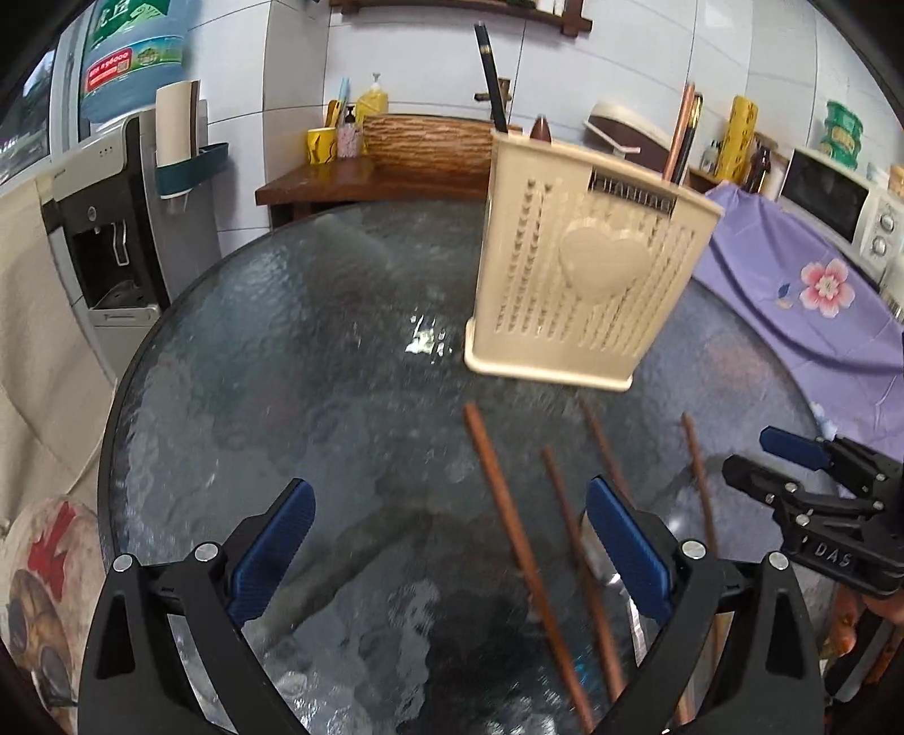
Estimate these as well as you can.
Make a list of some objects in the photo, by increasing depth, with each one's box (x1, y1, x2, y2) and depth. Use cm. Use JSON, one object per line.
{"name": "beige plastic utensil holder", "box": [465, 133, 723, 391], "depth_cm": 17.4}
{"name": "brown wooden chopstick", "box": [681, 412, 728, 672], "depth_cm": 19.0}
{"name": "brown wooden chopstick", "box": [541, 446, 625, 702], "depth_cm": 19.8}
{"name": "brown wooden chopstick", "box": [578, 395, 633, 503], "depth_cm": 20.0}
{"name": "woven basket", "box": [364, 115, 493, 176], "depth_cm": 58.1}
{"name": "yellow cup", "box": [306, 128, 337, 165], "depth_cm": 74.8}
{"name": "yellow pump bottle", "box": [355, 73, 389, 128], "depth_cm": 75.2}

